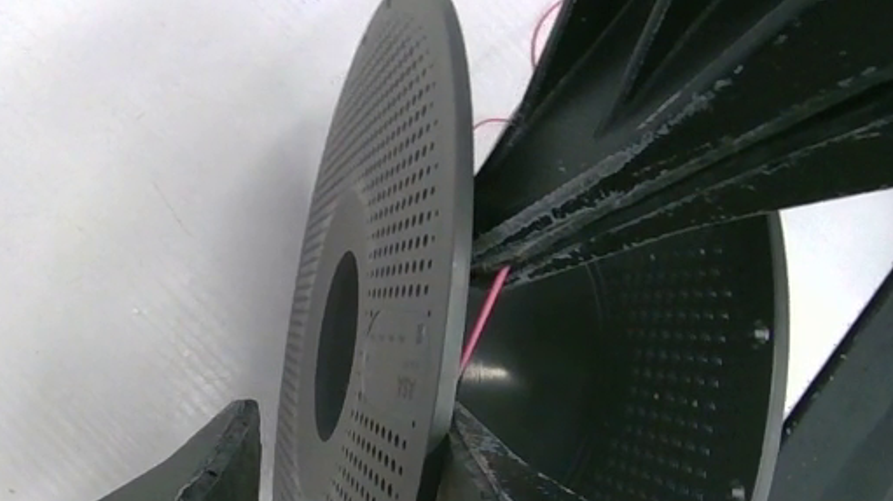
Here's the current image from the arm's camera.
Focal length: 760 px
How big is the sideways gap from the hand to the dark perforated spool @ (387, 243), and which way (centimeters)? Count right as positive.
+0.7

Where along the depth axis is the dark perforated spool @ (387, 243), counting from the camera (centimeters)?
15.6

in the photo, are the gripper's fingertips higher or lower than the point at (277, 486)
higher

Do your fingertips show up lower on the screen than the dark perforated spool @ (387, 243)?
yes

